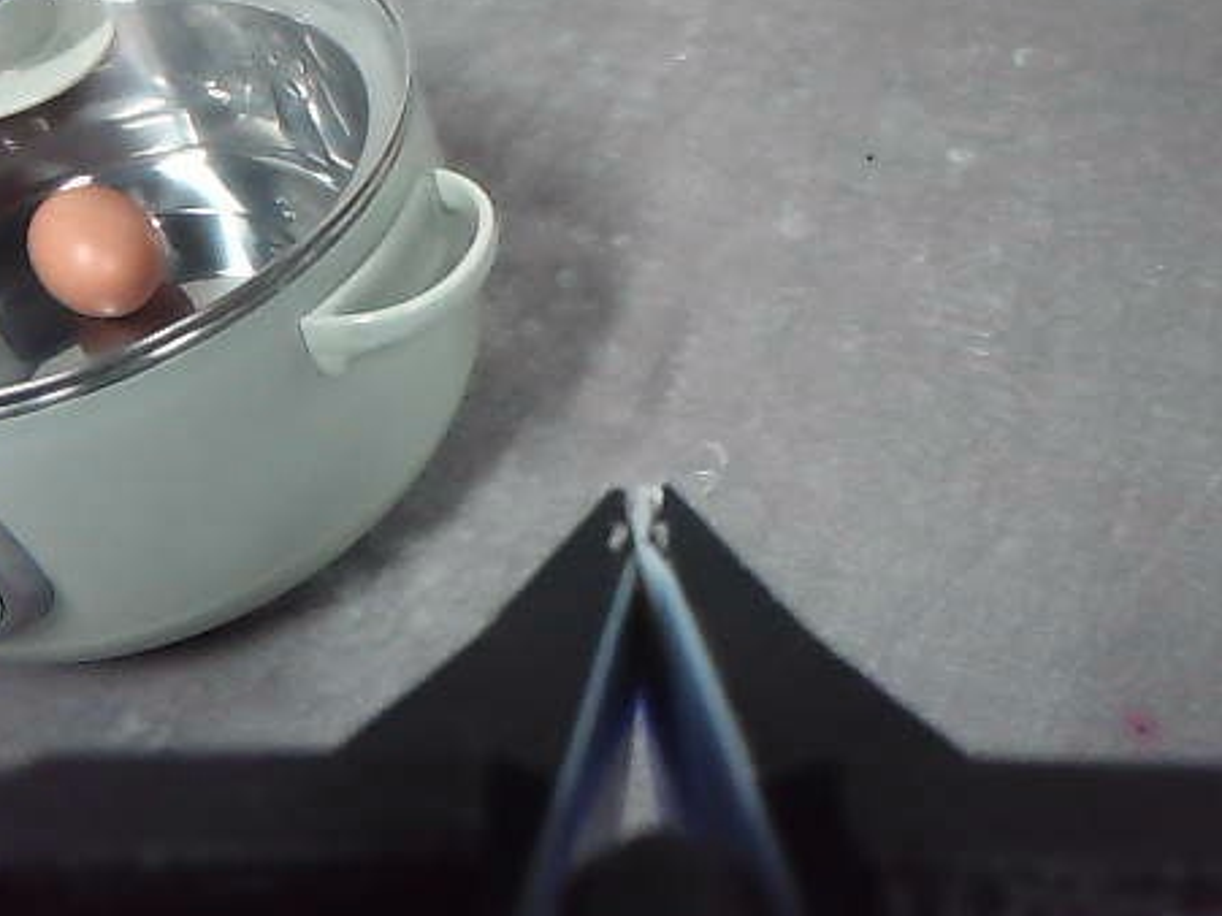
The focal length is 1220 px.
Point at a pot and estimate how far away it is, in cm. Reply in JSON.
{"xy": [163, 424], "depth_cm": 32.5}
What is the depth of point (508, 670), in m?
0.089
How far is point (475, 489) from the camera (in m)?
0.443
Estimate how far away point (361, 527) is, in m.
0.403
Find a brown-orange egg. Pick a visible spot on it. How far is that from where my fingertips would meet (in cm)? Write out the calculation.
Where the fingertips would meet: at (641, 519), depth ≈ 13.4 cm
Brown-orange egg: at (96, 250), depth ≈ 41.9 cm
Forward = object depth − fingertip depth = 41.9 − 13.4 = 28.5 cm
Right of the fingertips ≈ -18.6 cm
Down from the fingertips ≈ -3.7 cm
Straight-line distance = √(forward² + right² + down²) = √(28.5² + (-18.6)² + (-3.7)²) = 34.2 cm
